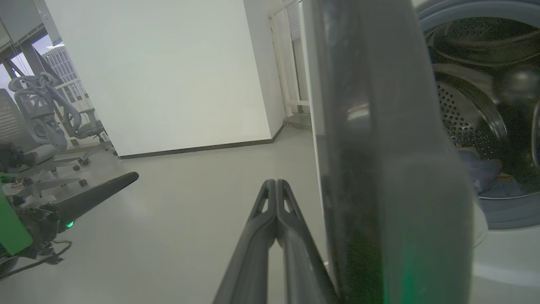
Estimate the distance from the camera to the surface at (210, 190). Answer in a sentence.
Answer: It's about 1167 mm away.
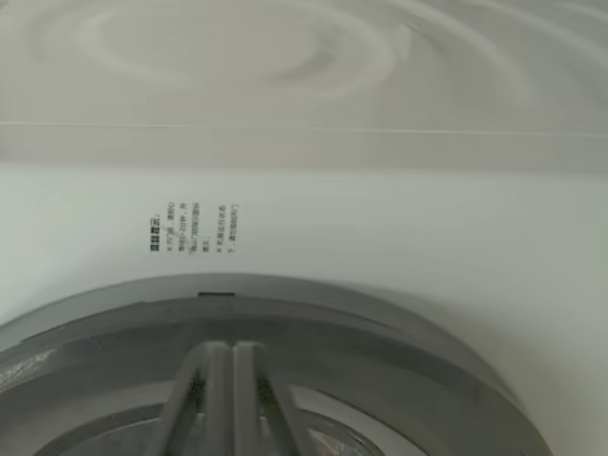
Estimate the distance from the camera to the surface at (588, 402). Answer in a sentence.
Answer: It's about 458 mm away.
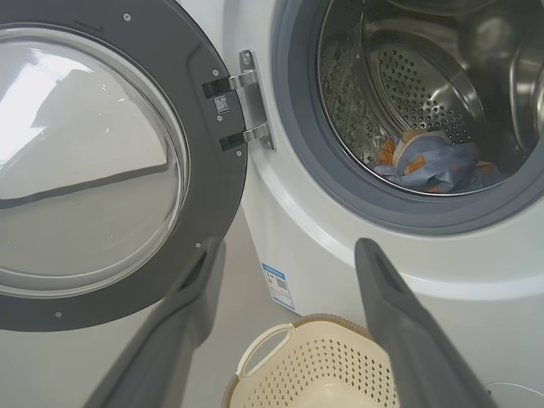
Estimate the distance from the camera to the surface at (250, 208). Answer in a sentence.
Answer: It's about 570 mm away.
